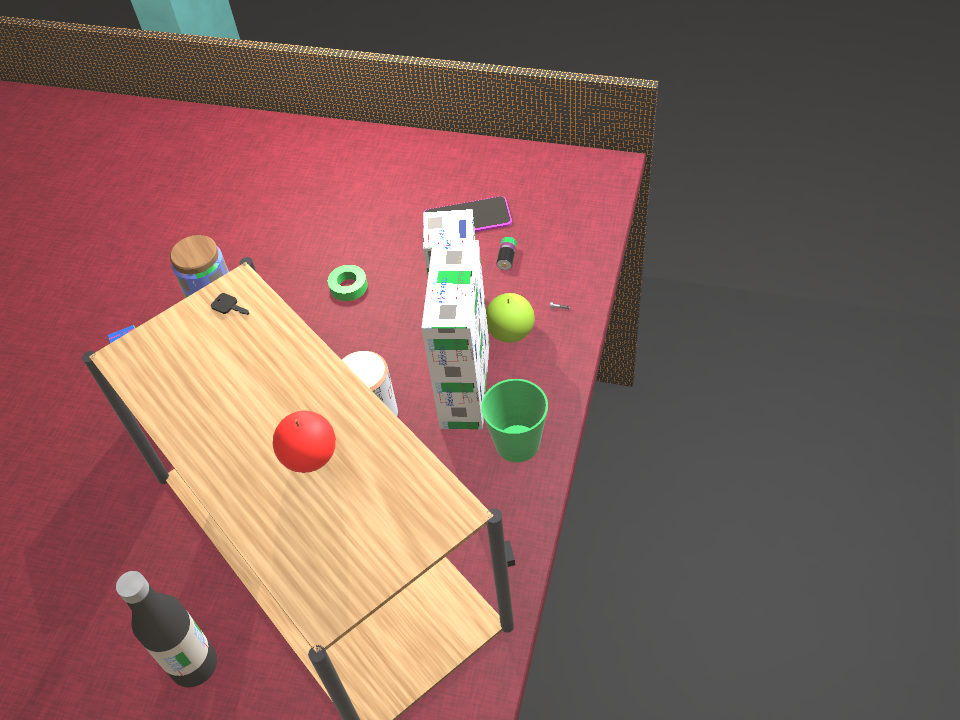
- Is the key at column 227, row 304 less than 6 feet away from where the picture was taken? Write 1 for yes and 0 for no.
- 1
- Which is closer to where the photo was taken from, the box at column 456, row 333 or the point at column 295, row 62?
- The box at column 456, row 333 is nearer.
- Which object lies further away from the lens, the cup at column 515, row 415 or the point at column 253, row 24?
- Farther: the point at column 253, row 24
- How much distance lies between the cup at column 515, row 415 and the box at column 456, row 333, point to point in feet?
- 0.7 feet or so.
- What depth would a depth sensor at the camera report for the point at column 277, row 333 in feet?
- Its depth is about 4.0 feet.
